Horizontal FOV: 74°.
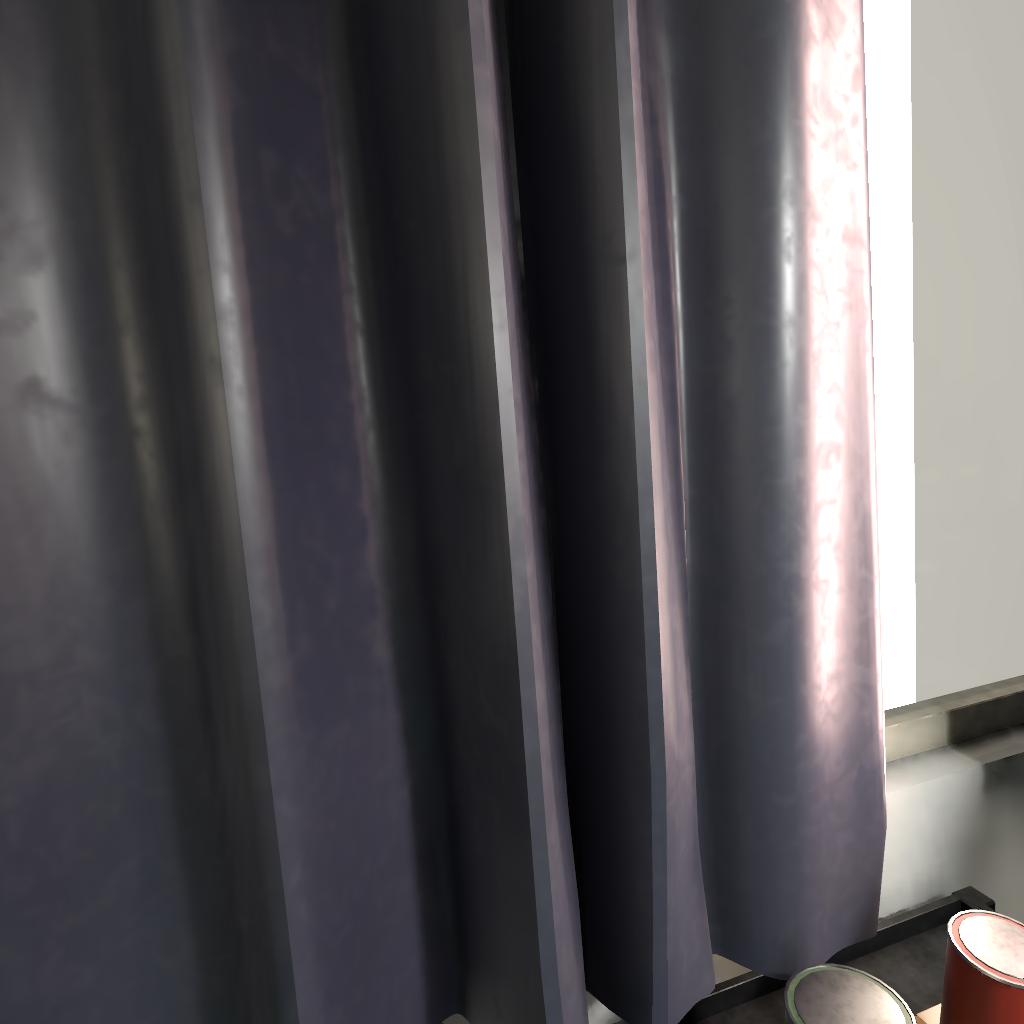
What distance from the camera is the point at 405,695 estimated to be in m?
0.639

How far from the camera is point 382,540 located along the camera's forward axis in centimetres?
62.2

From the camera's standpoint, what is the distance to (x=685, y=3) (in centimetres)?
64.1

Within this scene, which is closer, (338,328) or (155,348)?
(155,348)

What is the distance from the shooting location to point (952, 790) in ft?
3.371

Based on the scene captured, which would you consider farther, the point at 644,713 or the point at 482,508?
the point at 644,713

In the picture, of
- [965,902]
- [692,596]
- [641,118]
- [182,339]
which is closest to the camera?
[182,339]

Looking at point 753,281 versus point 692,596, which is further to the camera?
point 692,596

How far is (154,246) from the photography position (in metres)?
0.496

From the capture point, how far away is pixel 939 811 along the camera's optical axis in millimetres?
1022

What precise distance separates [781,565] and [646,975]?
16.72 inches

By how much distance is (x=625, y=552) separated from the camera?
598 mm

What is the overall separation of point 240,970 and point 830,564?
0.667 meters

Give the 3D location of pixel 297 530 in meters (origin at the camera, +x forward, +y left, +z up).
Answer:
(0.523, 0.167, -0.014)

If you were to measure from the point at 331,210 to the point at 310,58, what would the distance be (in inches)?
4.77

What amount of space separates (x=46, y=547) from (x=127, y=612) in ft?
0.251

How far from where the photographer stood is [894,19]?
9362 millimetres

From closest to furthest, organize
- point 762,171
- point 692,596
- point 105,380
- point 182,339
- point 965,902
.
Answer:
point 182,339
point 105,380
point 762,171
point 692,596
point 965,902

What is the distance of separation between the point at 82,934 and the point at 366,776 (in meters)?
0.241

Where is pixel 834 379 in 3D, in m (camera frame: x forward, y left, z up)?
(0.687, -0.329, 0.135)

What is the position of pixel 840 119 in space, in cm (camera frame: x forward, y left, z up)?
(66.9, -32.7, 39.0)

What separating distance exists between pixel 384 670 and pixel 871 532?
53.0 centimetres

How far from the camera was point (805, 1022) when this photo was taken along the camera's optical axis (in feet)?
2.007
